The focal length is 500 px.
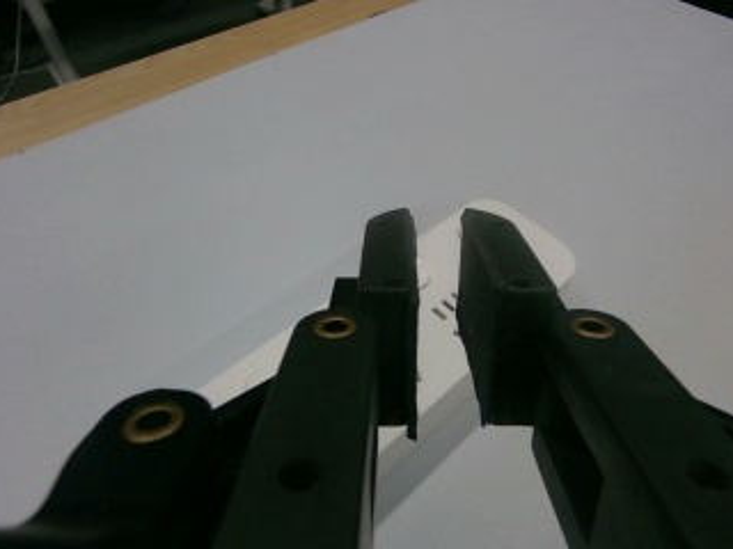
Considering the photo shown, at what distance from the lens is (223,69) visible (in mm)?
449

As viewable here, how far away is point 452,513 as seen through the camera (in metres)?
0.199

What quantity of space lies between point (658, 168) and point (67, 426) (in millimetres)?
383

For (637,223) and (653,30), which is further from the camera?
(653,30)

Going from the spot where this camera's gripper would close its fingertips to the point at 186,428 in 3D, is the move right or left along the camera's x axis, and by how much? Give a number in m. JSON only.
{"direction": "left", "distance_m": 0.034}

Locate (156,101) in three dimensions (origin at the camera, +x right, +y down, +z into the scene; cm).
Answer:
(-16.2, -13.5, 39.7)

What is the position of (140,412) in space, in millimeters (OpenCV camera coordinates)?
(-28, 17, 64)

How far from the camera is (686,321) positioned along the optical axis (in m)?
0.255

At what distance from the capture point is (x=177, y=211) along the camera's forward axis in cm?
31.7

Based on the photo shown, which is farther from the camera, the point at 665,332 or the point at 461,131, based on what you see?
the point at 461,131

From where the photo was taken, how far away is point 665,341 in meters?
0.247

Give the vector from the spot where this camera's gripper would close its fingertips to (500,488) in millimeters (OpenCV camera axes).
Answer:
(44, 94, 97)

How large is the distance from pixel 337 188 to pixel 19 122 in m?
0.268

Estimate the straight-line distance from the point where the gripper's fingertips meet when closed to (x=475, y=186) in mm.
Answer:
234

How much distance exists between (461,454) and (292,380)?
0.554ft

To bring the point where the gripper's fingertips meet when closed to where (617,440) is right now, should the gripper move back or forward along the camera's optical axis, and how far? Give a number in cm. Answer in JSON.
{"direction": "back", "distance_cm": 5.2}

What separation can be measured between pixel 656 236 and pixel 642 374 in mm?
274

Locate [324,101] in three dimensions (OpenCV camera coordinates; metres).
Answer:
(-0.033, -0.136, 0.394)

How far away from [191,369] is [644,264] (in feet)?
0.839

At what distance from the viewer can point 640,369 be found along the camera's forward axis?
65 mm

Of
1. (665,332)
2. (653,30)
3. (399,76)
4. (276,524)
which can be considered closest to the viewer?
(276,524)

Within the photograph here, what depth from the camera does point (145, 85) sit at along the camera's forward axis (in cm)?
43.7

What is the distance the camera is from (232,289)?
0.907 ft

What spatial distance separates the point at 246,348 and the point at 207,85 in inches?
10.16

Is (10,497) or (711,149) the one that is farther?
(711,149)

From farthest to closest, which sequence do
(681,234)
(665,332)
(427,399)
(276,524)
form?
(681,234) → (665,332) → (427,399) → (276,524)

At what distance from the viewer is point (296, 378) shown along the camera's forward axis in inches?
2.63
